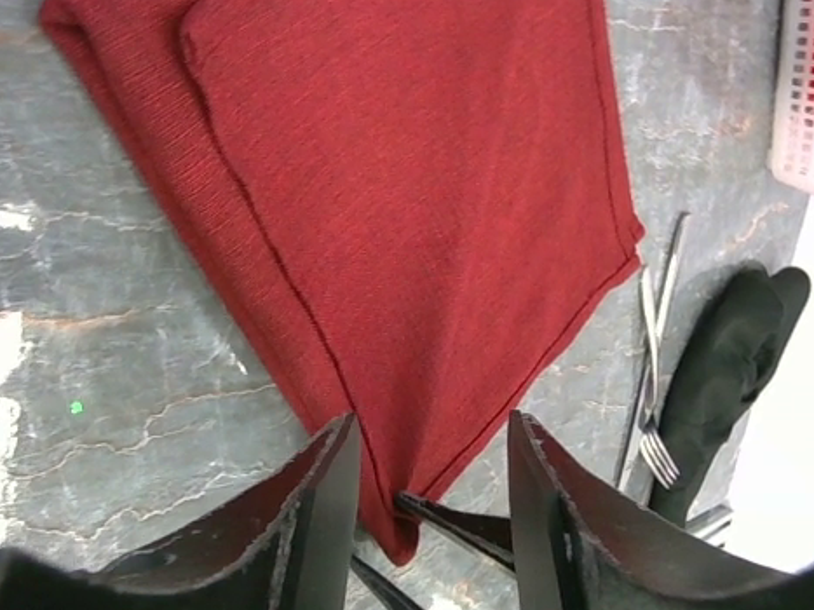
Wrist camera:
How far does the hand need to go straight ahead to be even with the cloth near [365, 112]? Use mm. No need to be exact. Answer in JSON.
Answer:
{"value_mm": 133}
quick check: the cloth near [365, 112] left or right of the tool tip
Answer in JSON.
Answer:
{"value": "left"}
